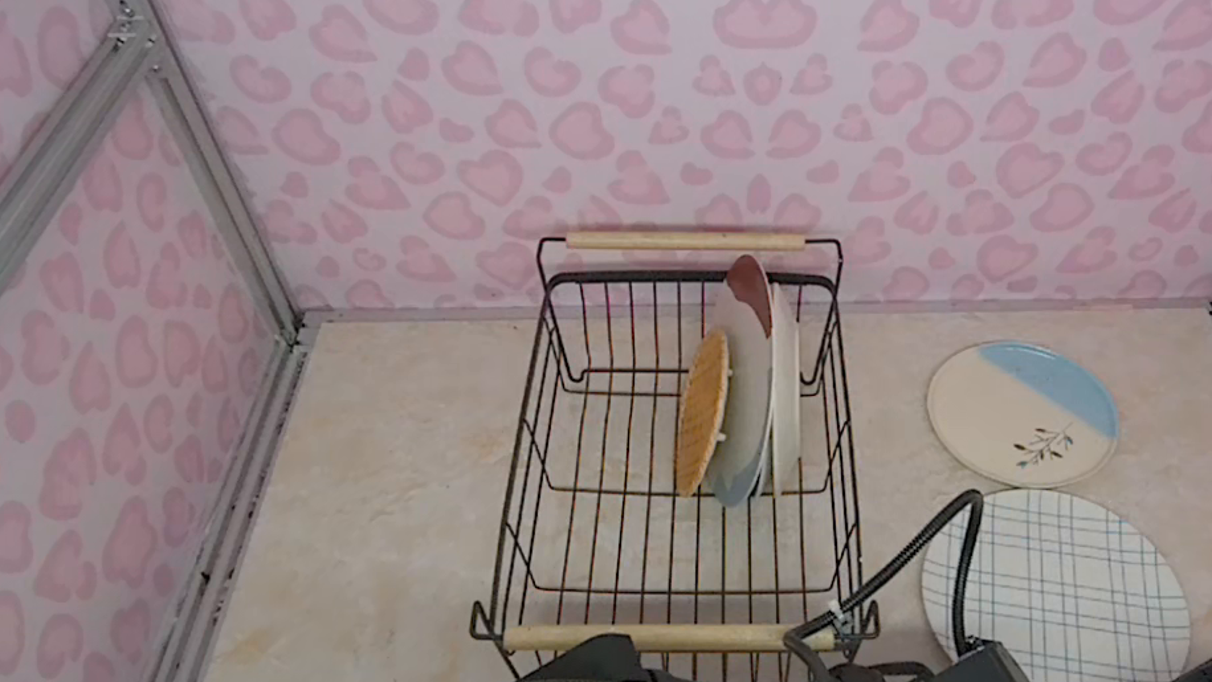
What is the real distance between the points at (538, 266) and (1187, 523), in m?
0.73
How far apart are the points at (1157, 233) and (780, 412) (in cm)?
58.0
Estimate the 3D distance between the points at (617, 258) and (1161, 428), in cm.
65.8
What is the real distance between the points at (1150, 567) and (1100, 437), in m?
0.17
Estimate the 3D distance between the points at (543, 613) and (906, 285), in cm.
60.6
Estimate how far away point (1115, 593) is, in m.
0.98
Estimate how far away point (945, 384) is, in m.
1.14
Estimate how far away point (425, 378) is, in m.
1.18
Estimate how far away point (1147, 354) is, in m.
1.19
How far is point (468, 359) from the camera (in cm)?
119.6
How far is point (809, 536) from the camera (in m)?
1.02
